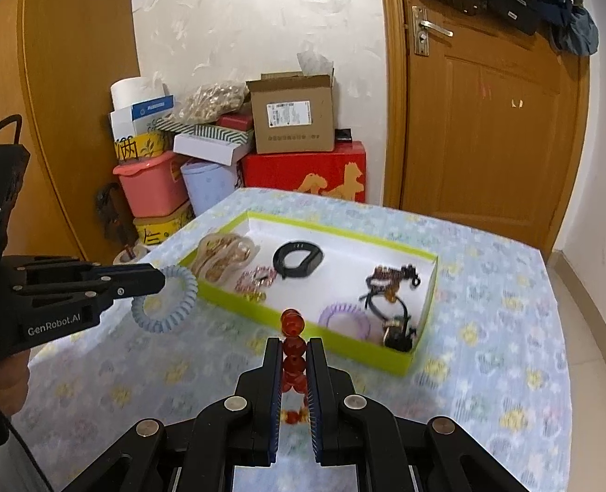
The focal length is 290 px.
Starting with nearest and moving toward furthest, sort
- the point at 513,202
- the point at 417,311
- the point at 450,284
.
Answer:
1. the point at 417,311
2. the point at 450,284
3. the point at 513,202

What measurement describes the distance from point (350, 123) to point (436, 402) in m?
0.94

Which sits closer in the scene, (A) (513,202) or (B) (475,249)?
(B) (475,249)

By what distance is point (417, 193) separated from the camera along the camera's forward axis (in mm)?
1014

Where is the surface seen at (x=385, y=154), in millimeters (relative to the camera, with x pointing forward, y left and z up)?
(988, -303, 341)

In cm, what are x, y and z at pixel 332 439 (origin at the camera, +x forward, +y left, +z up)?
(5.9, -0.8, -4.8)

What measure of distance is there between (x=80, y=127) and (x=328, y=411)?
102.1 centimetres

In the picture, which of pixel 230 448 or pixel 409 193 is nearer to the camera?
pixel 230 448

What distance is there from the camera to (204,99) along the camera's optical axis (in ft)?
2.40

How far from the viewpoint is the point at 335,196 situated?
3.070 ft

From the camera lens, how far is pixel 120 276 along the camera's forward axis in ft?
0.53

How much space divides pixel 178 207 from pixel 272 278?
0.76 m

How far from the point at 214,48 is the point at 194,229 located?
806mm

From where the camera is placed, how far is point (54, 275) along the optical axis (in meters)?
0.14

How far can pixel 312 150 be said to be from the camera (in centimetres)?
86.3

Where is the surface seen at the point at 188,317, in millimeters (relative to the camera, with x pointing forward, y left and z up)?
(292, 126, -77)

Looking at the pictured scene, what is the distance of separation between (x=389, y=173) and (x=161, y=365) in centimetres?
97.9

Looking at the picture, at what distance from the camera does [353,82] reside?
859 mm

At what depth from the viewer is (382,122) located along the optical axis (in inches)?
36.37

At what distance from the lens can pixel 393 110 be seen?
2.873 ft

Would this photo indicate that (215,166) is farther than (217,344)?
Yes

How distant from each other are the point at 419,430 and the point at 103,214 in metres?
1.02

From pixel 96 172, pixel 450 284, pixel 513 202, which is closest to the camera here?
pixel 450 284
